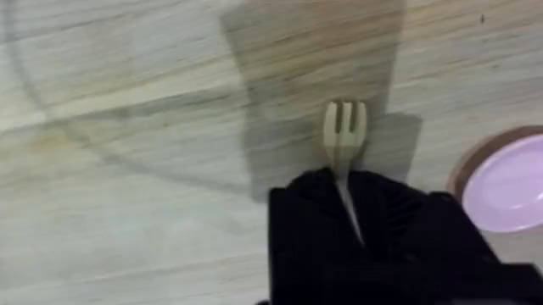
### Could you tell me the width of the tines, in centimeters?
2.8

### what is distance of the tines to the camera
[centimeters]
18.7

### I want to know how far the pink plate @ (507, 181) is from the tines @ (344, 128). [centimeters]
12.2

